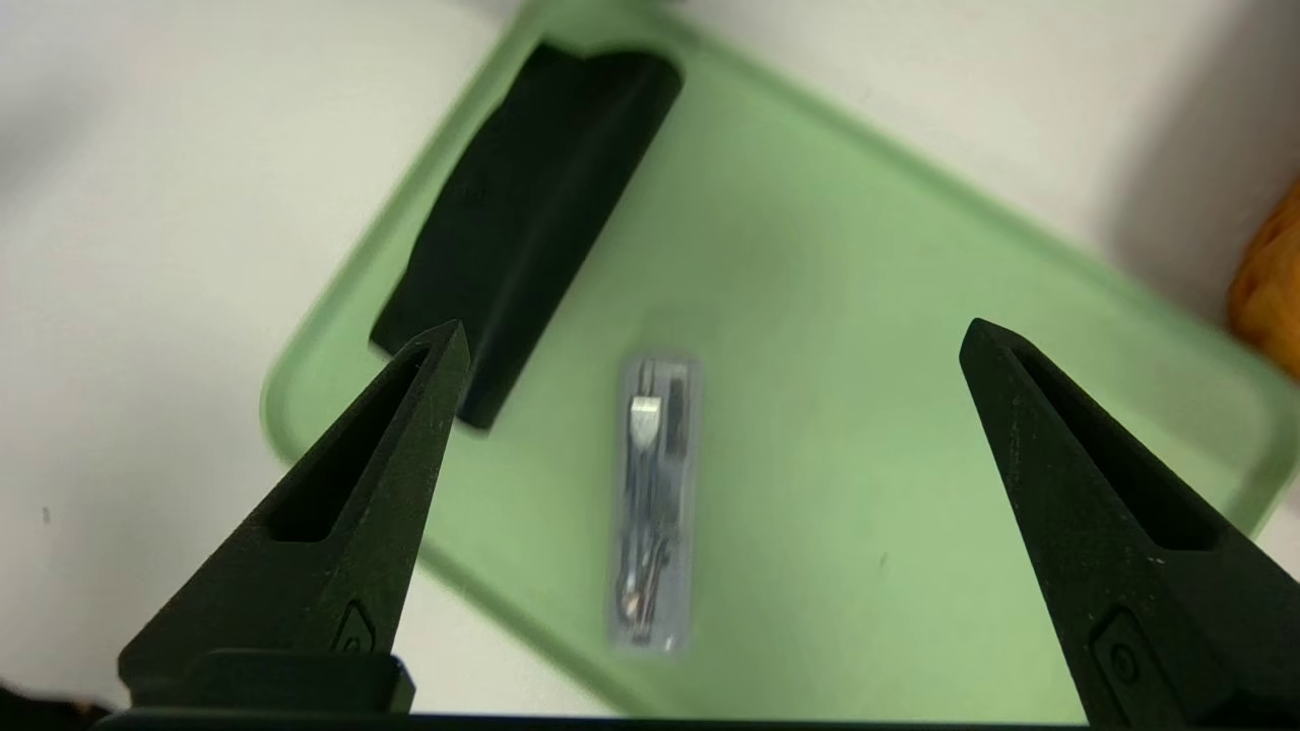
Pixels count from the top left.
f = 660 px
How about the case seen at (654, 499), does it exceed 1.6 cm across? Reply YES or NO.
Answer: YES.
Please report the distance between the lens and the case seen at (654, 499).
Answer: 28.3 cm.
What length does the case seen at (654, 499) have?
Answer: 12.4 cm.
